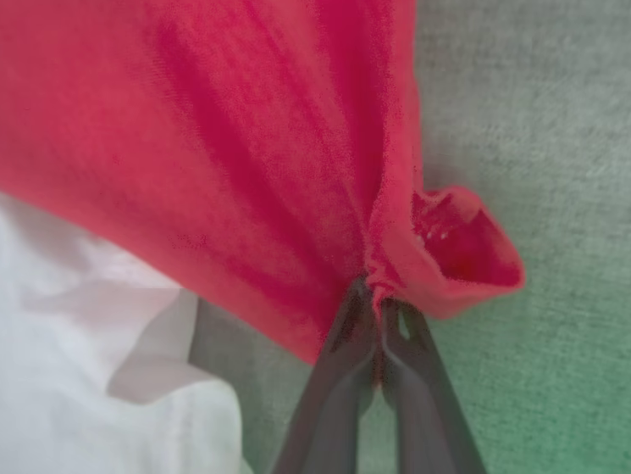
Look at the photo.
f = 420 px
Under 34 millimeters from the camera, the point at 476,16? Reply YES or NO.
NO
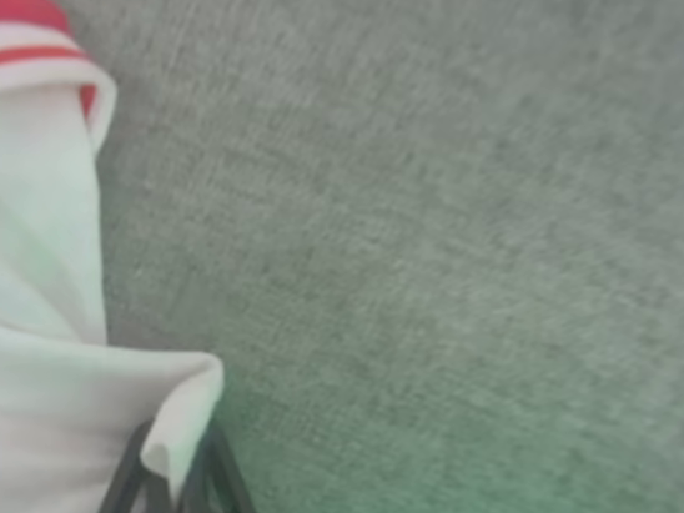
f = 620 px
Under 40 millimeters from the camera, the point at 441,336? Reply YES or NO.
NO
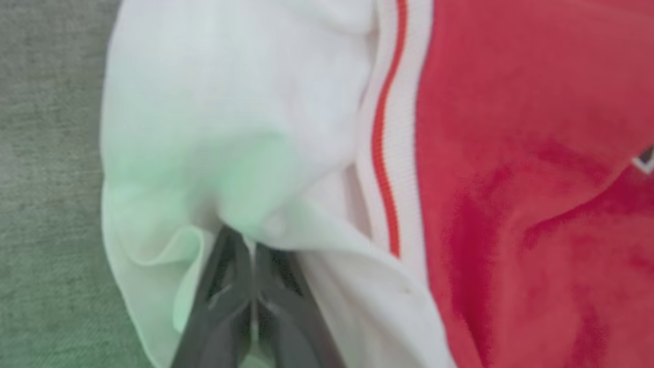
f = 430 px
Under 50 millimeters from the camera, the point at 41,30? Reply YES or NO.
NO
